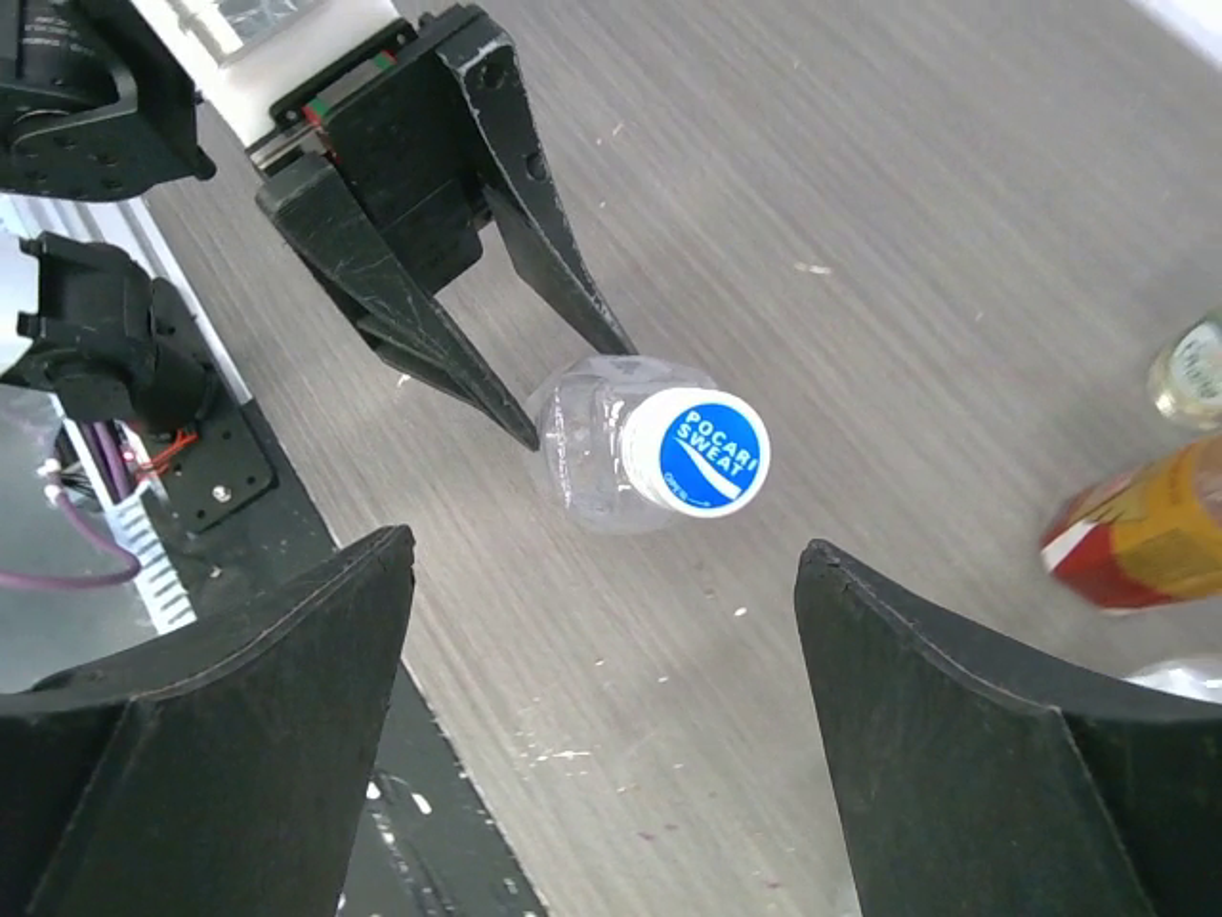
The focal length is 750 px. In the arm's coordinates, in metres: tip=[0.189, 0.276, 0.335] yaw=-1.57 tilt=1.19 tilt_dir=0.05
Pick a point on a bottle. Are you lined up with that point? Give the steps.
Bottle: at (646, 447)
Spot straight below the gripper: (667, 648)
Gap right in the picture: about 0.008 m (measured parallel to the ground, though from here the point appears left of the landing spot)
Gap up in the picture: about 0.027 m
Picture right, in the arm's axes = (cos(yaw), sin(yaw)) = (cos(-1.57), sin(-1.57)) = (0.001, -1.000)
Picture up, in the arm's axes = (-sin(yaw), cos(yaw)) = (1.000, 0.001)
Move = gap right * picture right + gap up * picture up = 0.008 * (0.001, -1.000) + 0.027 * (1.000, 0.001) = (0.027, -0.008) m
Goal = tip + move = (0.189, 0.276) + (0.027, -0.008) = (0.216, 0.268) m
Length of the move = sqrt(0.027^2 + (-0.008)^2) = 0.028 m
Lined up (within 0.02 m)? 0.028 >= 0.02, so no
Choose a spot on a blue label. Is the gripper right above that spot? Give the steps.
Blue label: at (711, 444)
Spot straight below the gripper: (667, 648)
Gap right in the picture: about 0.023 m
Gap up in the picture: about 0.027 m
Picture right, in the arm's axes = (cos(yaw), sin(yaw)) = (cos(-1.57), sin(-1.57)) = (0.001, -1.000)
Picture up, in the arm's axes = (-sin(yaw), cos(yaw)) = (1.000, 0.001)
Move = gap right * picture right + gap up * picture up = 0.023 * (0.001, -1.000) + 0.027 * (1.000, 0.001) = (0.027, -0.023) m
Goal = tip + move = (0.189, 0.276) + (0.027, -0.023) = (0.216, 0.253) m
Length of the move = sqrt(0.027^2 + (-0.023)^2) = 0.035 m
Lined up (within 0.02 m)? 0.035 >= 0.02, so no
